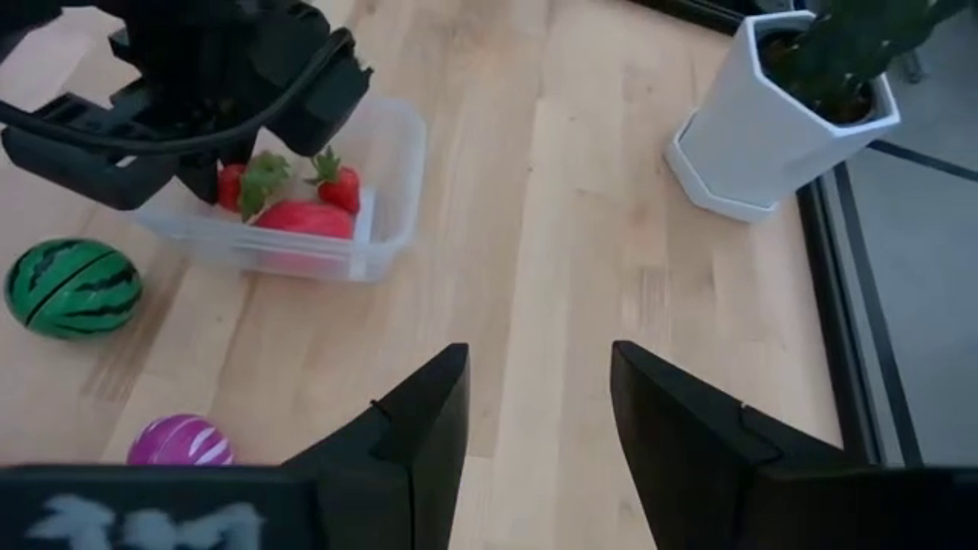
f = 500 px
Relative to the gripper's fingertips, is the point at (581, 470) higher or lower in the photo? In the photo, the point at (581, 470) appears lower than the gripper's fingertips.
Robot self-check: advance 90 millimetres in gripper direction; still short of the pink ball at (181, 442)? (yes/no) Yes.
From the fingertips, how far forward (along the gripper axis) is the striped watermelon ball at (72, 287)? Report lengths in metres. 0.152 metres or so.
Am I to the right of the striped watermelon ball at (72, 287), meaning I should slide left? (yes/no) Yes.
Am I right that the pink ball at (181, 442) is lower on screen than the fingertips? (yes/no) Yes.
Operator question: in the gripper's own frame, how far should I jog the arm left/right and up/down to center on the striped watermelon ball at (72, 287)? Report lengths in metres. Move 0.239 metres left and 0.044 metres down.
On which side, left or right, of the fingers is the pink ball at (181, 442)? For the pink ball at (181, 442), it's left.
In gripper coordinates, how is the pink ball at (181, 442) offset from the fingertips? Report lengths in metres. The gripper should go 0.174 metres left, 0.117 metres down and 0.116 metres forward.
